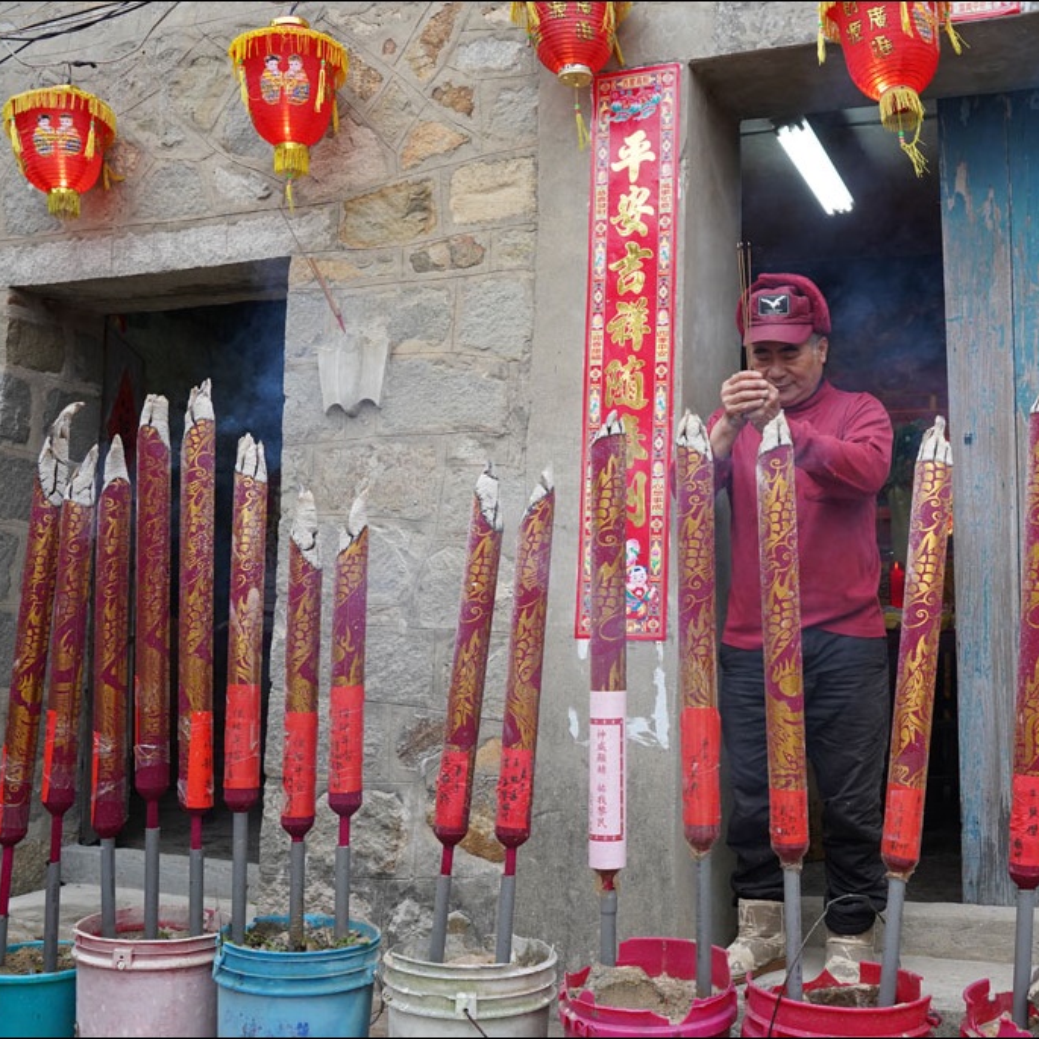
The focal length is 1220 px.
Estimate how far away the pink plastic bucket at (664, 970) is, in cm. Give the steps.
Endpoints: (558, 994), (738, 994)
Physical size ≈ 30.8 cm
Size in the image = 738 - 558 = 180 px
Depth = focal length × physical size / size in the image = 1220 × 30.8 / 180 = 208.8 cm
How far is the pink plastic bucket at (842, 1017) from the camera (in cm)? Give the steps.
Endpoints: (743, 1000), (931, 1000)
Physical size ≈ 30.3 cm
Size in the image = 931 - 743 = 188 px
Depth = focal length × physical size / size in the image = 1220 × 30.3 / 188 = 196.6 cm
